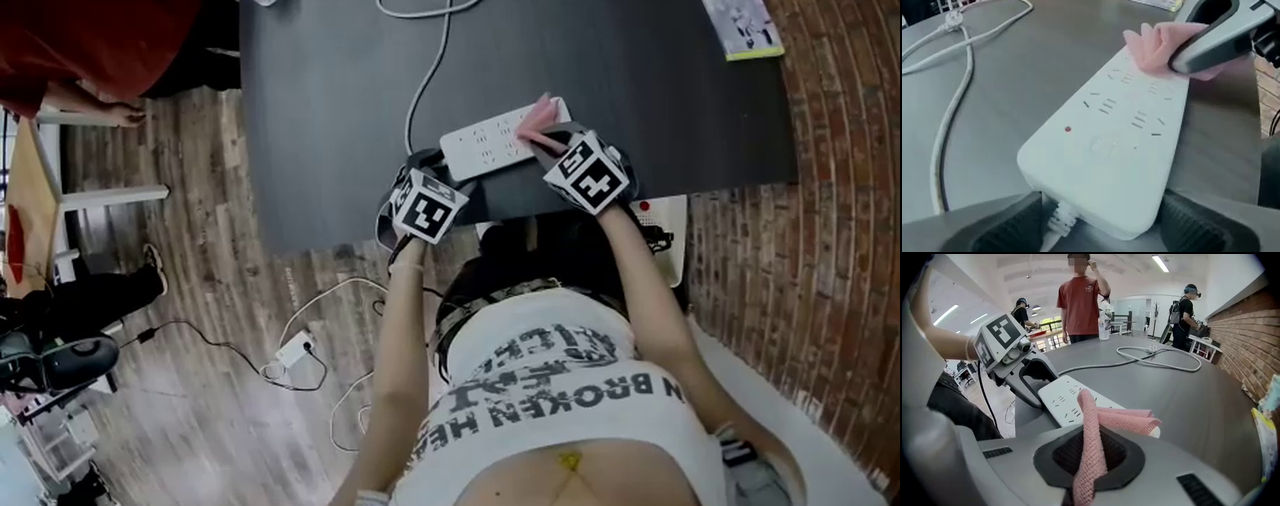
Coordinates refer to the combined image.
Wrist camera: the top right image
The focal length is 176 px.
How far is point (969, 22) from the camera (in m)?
0.334
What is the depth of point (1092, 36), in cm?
29.2
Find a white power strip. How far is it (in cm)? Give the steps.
Location: (1113, 126)
Edge pixels: (1056, 111), (1170, 167)
Apparent size = √((1170 − 1056)² + (167 − 111)²) = 127 px
Real size ≈ 8.3 cm
Distance from the camera = focal length × real size / apparent size = 176 × 8.3 / 127 = 11.5 cm
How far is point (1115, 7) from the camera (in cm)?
47.1
